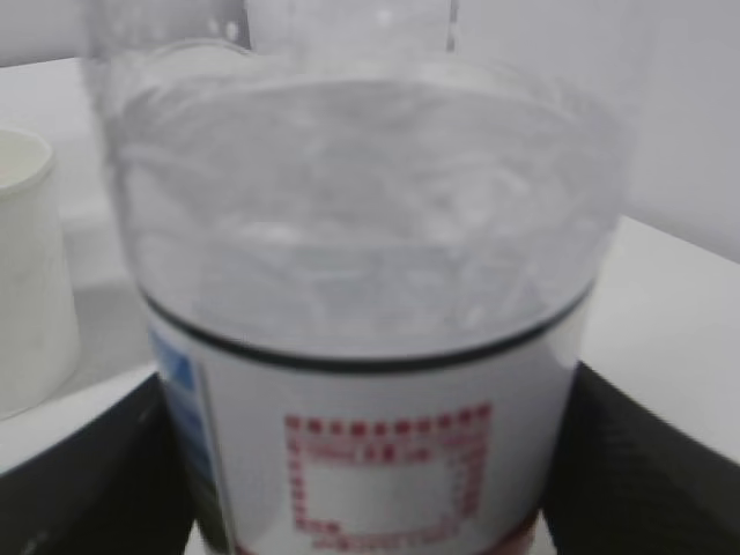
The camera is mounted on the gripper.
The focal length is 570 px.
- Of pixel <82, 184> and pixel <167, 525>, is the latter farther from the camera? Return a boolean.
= false
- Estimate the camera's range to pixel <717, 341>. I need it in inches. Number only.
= 10.6
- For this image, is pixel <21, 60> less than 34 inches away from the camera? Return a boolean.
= true
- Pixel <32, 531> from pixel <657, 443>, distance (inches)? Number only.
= 3.0
